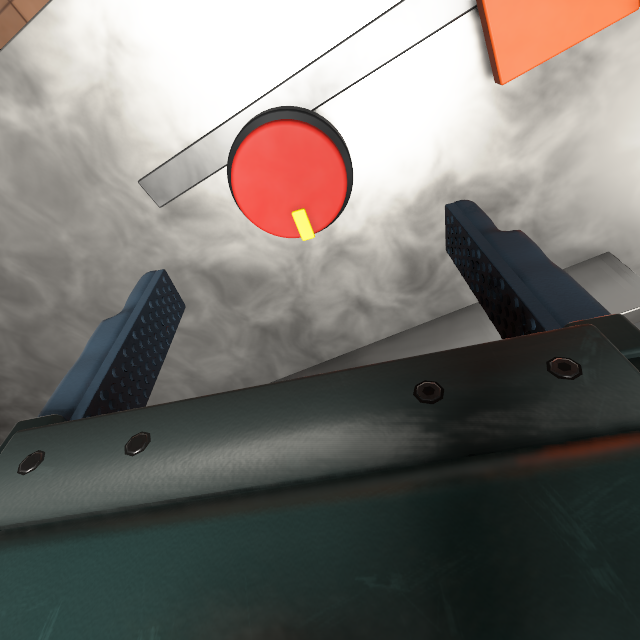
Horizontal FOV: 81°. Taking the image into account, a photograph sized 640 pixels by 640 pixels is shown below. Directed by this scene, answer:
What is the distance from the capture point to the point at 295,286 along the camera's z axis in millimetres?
425

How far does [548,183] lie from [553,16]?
138 millimetres

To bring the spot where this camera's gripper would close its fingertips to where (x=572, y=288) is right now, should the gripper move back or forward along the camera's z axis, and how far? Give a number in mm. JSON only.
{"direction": "back", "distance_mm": 62}

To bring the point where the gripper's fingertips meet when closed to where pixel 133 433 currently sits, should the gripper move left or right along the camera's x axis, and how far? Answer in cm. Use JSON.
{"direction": "left", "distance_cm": 2.8}

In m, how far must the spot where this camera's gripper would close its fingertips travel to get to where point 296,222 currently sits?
0.20

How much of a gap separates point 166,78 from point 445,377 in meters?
0.34

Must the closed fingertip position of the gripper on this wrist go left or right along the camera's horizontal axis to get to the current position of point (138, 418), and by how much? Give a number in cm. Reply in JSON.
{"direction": "left", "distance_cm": 2.8}

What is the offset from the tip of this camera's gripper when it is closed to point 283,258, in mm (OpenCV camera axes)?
(-33, -42, 252)

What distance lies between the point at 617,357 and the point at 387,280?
1.202ft

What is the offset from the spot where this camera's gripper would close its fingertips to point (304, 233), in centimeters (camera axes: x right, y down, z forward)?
(-0.8, -5.5, 19.2)

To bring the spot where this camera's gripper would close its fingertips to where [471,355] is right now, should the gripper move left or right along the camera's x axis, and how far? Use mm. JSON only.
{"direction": "right", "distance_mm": 32}

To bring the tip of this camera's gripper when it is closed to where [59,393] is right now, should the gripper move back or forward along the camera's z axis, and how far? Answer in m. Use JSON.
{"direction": "back", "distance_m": 0.049}

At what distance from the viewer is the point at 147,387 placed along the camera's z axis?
12.3 centimetres

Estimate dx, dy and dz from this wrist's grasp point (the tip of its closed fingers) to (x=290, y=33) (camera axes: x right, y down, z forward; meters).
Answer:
(-0.016, -0.191, 0.131)

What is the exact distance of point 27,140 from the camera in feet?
1.08

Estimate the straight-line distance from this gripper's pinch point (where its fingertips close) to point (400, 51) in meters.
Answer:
0.23

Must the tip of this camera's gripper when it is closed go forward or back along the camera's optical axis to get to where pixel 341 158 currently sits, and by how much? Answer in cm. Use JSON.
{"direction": "forward", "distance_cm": 15.6}

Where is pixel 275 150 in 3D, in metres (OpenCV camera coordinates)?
(-0.036, -0.137, 0.301)

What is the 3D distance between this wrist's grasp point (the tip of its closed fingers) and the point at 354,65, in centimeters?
22.4

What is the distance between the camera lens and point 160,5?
0.27 m
